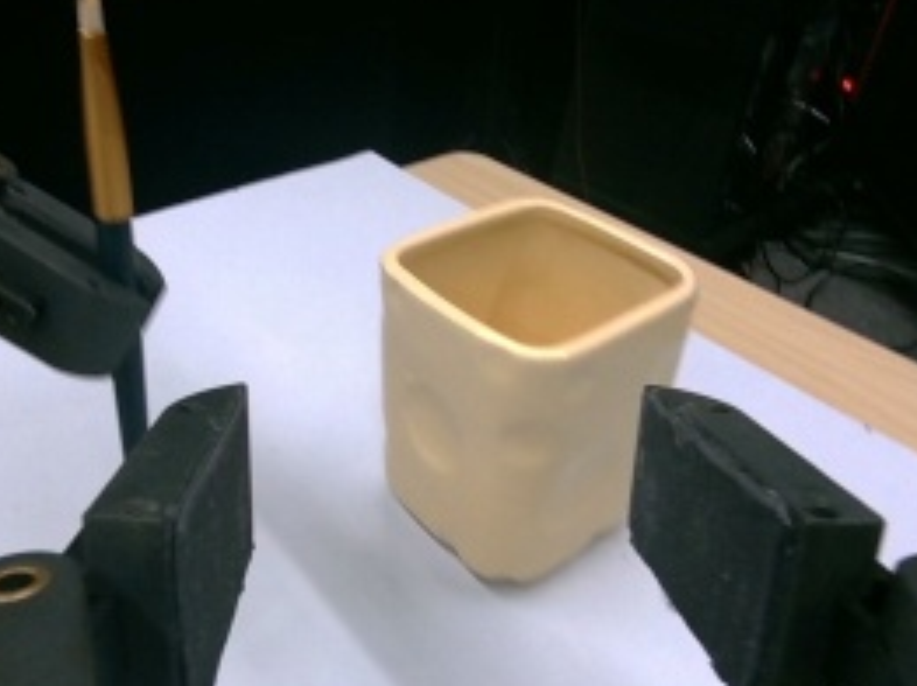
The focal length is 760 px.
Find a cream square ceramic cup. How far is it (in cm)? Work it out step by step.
Position in the image: (537, 299)
Edge pixels: (451, 543), (565, 208)
Size in the image = √((565 - 451)² + (543 - 208)²) = 354 px
True size ≈ 12.8 cm
Depth = focal length · true size / size in the image = 760 · 12.8 / 354 = 27.5 cm
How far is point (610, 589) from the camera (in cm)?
28.1
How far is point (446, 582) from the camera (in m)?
0.285
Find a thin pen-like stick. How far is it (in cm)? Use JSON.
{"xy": [110, 190], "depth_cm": 15.3}
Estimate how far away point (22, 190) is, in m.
0.175
